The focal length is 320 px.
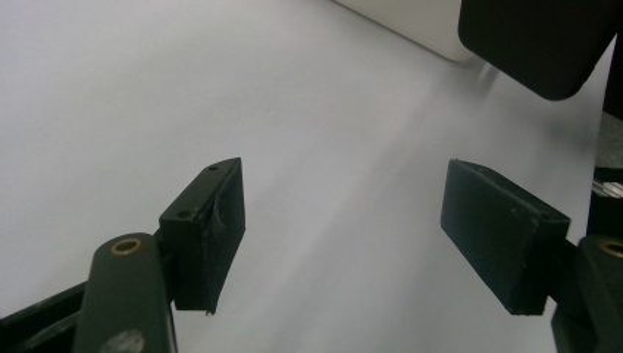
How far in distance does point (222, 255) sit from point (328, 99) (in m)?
0.201

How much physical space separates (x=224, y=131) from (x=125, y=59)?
0.346 feet

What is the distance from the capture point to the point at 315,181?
220 mm

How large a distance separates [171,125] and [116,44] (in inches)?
3.85

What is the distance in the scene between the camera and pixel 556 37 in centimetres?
15.7

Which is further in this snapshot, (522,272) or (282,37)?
(282,37)

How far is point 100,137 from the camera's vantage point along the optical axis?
211mm

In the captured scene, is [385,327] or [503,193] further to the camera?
[385,327]

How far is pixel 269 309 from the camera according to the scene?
6.83 inches

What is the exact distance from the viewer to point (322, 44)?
0.983 feet

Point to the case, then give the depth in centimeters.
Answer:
(537,43), 16.4 centimeters

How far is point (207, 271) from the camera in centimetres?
7.4

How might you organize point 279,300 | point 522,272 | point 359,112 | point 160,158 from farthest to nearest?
1. point 359,112
2. point 160,158
3. point 279,300
4. point 522,272

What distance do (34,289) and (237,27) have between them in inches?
9.69

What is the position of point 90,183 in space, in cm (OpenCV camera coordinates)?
(-13.5, 0.4, 19.4)

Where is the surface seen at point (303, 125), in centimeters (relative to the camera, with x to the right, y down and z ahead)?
(-0.6, -3.9, 24.5)

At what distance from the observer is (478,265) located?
0.291ft

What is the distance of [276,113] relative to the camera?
9.71 inches
